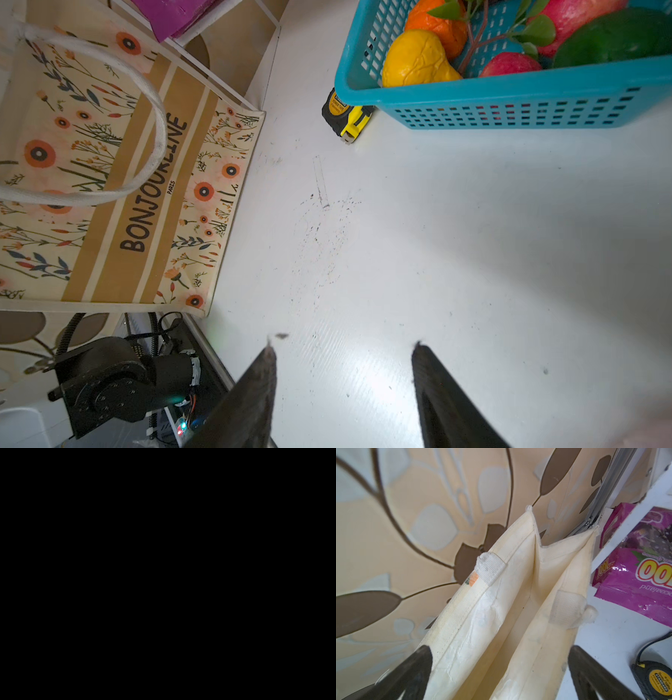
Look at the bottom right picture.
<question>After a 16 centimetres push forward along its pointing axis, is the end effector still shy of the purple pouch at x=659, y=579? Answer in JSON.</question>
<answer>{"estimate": false}</answer>
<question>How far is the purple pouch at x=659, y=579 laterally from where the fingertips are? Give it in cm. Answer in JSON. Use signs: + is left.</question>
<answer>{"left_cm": -22.0}</answer>
